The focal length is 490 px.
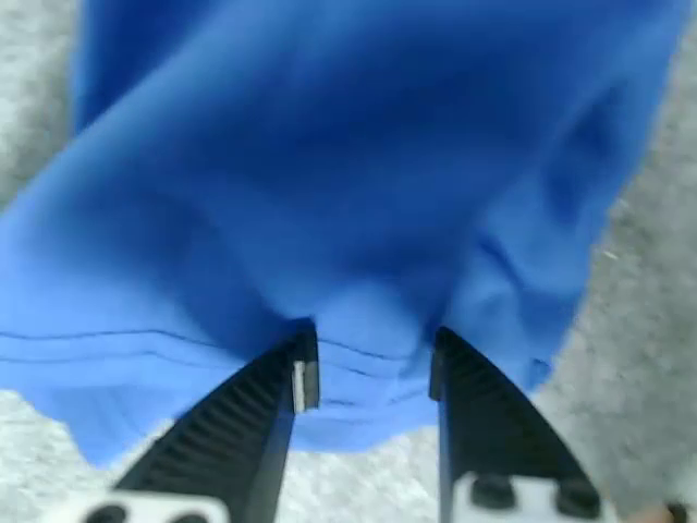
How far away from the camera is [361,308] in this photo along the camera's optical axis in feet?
0.453

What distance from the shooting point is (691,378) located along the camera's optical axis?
172 millimetres

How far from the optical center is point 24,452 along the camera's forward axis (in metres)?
0.168

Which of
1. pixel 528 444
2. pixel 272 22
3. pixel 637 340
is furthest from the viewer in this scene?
pixel 637 340

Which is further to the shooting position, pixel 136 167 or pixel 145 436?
pixel 145 436

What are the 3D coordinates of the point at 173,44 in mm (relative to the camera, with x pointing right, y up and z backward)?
(-38, 48, -108)

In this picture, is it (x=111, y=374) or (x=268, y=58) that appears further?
(x=111, y=374)

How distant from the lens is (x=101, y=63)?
109 mm

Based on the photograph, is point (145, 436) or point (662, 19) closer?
point (662, 19)

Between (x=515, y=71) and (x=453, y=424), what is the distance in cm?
8.3

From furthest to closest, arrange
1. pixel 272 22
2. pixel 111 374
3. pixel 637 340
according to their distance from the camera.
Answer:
pixel 637 340 > pixel 111 374 > pixel 272 22

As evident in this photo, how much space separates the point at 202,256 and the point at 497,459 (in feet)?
0.282

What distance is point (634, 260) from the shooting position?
151 millimetres

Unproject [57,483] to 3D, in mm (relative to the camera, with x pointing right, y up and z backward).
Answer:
(-103, -78, -175)

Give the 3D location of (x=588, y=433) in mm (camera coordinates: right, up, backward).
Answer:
(88, -62, -179)

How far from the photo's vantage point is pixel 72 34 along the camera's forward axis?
0.375 ft

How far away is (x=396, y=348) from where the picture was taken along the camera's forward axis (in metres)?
0.141

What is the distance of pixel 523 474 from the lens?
0.262 ft

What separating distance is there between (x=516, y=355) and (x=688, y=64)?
8.9 cm

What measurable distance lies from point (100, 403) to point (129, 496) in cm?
7.8

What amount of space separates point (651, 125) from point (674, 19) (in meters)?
0.026

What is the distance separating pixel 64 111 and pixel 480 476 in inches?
4.85

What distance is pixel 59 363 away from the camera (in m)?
0.131
